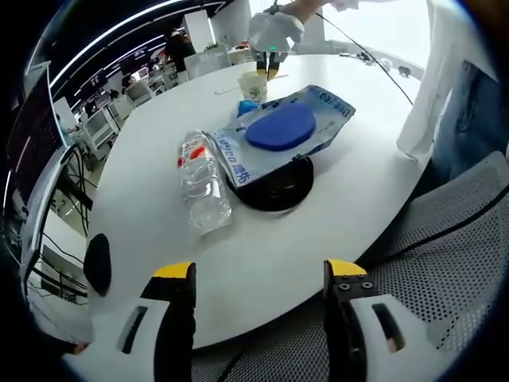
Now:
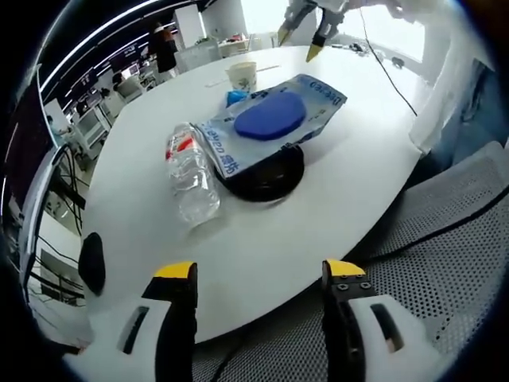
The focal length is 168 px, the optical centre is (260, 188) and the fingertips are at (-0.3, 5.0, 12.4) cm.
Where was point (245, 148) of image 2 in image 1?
[257, 159]
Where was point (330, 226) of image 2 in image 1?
[336, 236]
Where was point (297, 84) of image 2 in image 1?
[307, 95]
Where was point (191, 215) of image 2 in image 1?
[202, 222]
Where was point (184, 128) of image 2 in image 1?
[196, 136]
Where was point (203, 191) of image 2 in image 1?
[214, 199]
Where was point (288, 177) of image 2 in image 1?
[298, 188]
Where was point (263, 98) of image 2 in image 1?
[274, 108]
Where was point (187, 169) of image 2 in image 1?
[200, 178]
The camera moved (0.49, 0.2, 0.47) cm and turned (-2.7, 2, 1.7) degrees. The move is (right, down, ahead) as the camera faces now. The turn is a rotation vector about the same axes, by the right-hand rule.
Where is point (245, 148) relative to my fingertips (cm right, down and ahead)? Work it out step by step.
In image 1: (257, 159)
Lens distortion: small
With the camera's turn undone = (257, 159) rotated by (2.7, -2, -1.7) degrees = (250, 151)
Parallax in x = 250 - 245 = 5 px, too small to triangulate
Estimated depth ≈ 20.3 cm
Right of the camera = (x - centre x) * depth / focal length = (245 - 260) * 20.3 / 168 = -1.8 cm
Down from the camera = (y - centre y) * depth / focal length = (148 - 188) * 20.3 / 168 = -4.8 cm
From the fingertips = (right, down, depth) - fingertips = (-1.8, -4.8, 20.3) - (-0.3, 5.0, 12.4) = (-1.5, -9.8, 7.9) cm
Would the fingertips close on that exact spot? no
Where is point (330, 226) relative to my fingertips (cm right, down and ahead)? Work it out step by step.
In image 1: (336, 236)
Lens distortion: small
With the camera's turn undone = (336, 236) rotated by (2.7, -2, -1.7) degrees = (329, 225)
Parallax in x = 329 - 330 = -1 px, too small to triangulate
Estimated depth ≈ 15.8 cm
Right of the camera ≈ 7.1 cm
Down from the camera ≈ 3.8 cm
From the fingertips = (right, down, depth) - fingertips = (7.1, 3.8, 15.8) - (-0.3, 5.0, 12.4) = (7.4, -1.2, 3.4) cm
Would the fingertips close on that exact spot? no
